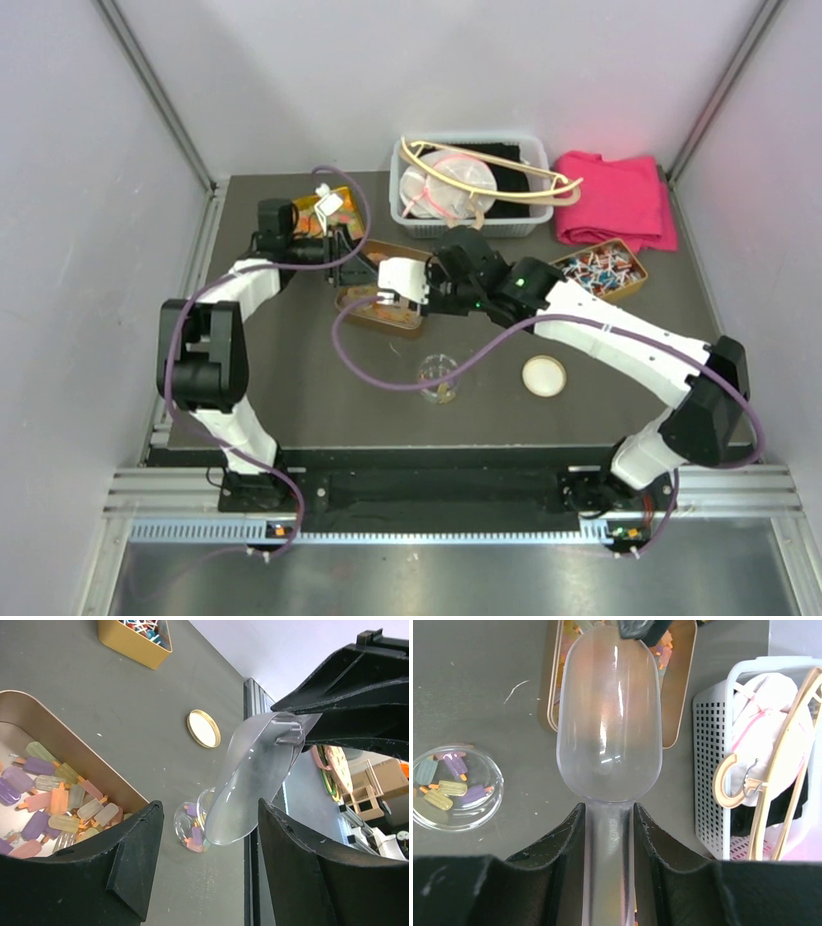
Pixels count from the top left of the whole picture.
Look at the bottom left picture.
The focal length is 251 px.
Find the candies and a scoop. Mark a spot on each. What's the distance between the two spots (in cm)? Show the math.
Candies: at (57, 802), depth ~ 25.3 cm
Scoop: at (252, 779), depth ~ 17.9 cm
Gap across the image ~ 18.7 cm
Depth gap = 25.3 - 17.9 = 7.4 cm
Total distance = sqrt(gap across the image**2 + depth gap**2) = sqrt(18.7**2 + 7.4**2) = 20.1 cm
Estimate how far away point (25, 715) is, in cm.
24.3
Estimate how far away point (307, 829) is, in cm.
9.7
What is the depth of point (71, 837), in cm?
24.8
